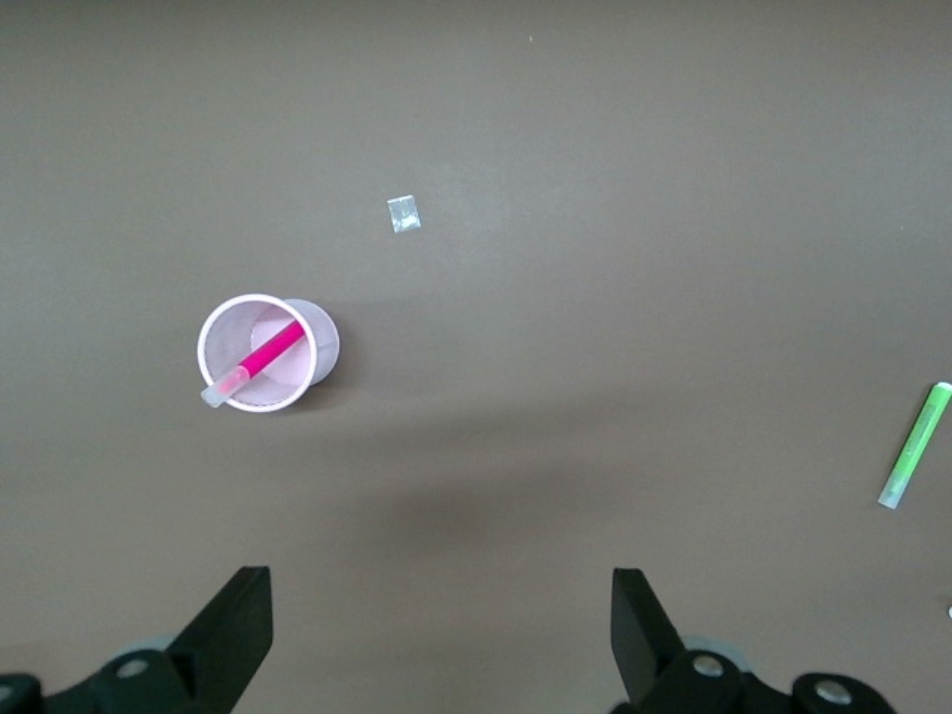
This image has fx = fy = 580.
> distance left right from fingers to the pink marker near (246, 371) in millimeters?
171 millimetres to the left
> Up or down, in the image from the gripper's camera, to point the fingers at the pink marker near (246, 371)?
up
> How far should the end effector advance along its axis to be level with the pink marker near (246, 371) in millimeters?
about 282 millimetres
